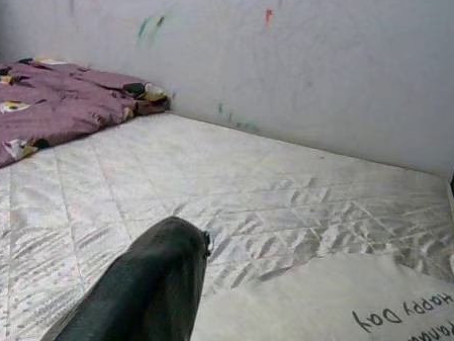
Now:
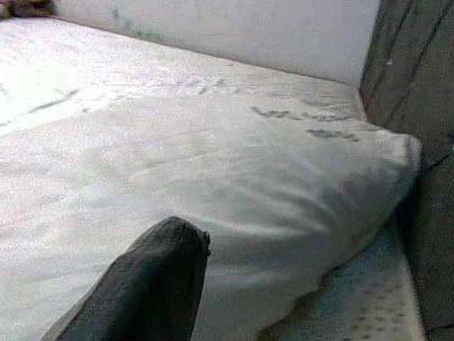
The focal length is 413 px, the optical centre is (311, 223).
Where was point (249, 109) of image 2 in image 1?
[348, 314]
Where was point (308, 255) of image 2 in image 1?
out of view
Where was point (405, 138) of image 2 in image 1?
out of view
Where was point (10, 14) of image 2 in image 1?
[134, 114]
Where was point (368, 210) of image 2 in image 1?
out of view
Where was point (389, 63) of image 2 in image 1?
out of view
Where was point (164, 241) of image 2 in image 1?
on the gripper
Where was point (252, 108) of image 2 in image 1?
[351, 311]
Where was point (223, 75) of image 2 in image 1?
[315, 171]
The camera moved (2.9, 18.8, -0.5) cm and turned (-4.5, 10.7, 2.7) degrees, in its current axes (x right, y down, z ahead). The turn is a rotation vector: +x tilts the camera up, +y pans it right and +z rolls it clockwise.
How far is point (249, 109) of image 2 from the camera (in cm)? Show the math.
In image 1: (348, 314)
Lens distortion: small
Without the rotation = (348, 314) rotated by (4.5, -10.7, -2.7) degrees = (274, 280)
Shift in y = 280 - 109 = 171 px
Pixels from centre = 280 - 223 = 57 px
Depth = (focal length * move down - pixels from centre * move ahead) / shift = (413 * 18.8 - 57 * (-0.5)) / 171 = (7764.4 - (-28.5)) / 171 = 7792.9 / 171 = 45.6 cm
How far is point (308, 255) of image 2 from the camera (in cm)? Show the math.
In image 1: out of view, so can't triangulate
Depth ≈ 36.4 cm
